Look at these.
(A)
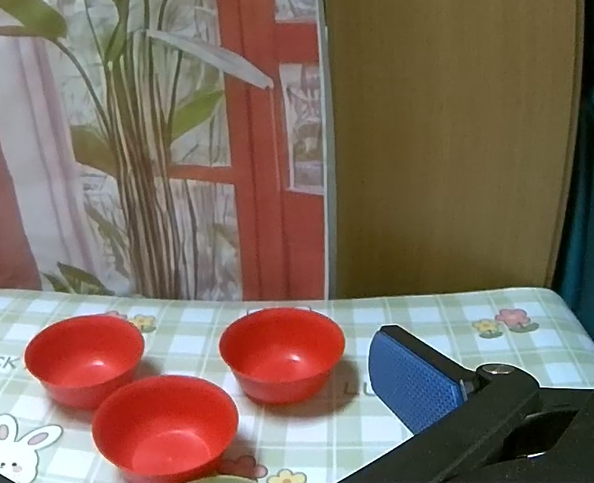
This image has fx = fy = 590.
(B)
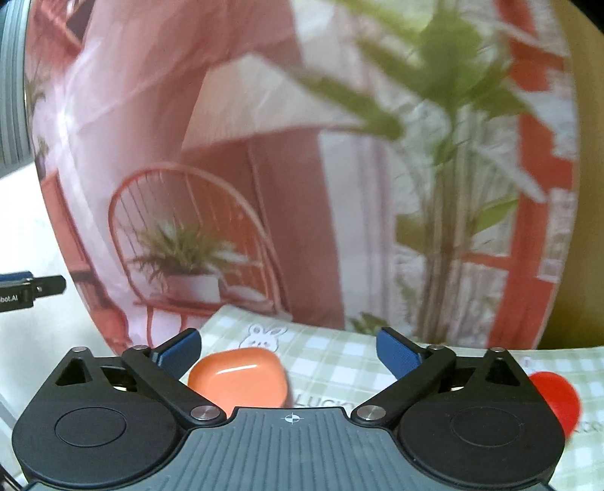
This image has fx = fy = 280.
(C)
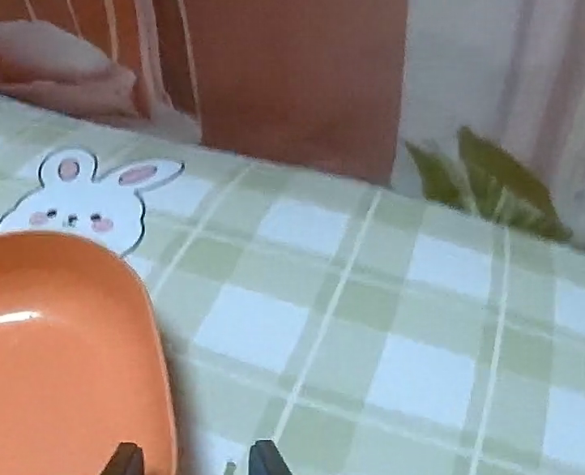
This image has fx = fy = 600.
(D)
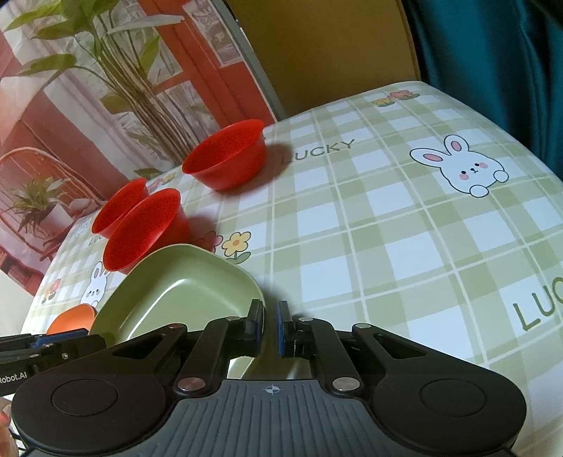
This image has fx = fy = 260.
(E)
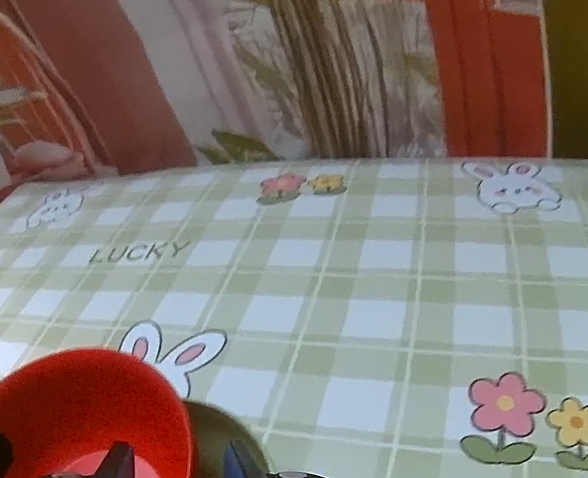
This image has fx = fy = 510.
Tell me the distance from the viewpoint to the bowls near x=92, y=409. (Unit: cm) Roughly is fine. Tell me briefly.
Looks like 19 cm.

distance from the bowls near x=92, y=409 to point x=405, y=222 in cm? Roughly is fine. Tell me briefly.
Approximately 26 cm.

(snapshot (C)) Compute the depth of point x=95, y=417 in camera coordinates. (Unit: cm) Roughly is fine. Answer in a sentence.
I'd estimate 17 cm.

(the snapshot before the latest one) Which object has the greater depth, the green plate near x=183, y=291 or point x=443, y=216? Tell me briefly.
The green plate near x=183, y=291.

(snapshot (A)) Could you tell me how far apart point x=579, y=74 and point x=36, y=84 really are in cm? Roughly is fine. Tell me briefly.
Around 63 cm, point to point.

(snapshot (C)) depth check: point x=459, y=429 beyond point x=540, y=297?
no

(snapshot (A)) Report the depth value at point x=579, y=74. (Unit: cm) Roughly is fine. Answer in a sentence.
It's roughly 61 cm from the lens.

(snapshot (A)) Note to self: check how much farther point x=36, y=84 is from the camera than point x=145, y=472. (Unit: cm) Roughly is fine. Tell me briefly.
About 15 cm further away.

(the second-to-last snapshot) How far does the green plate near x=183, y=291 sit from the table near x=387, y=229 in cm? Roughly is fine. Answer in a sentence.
They're about 17 cm apart.

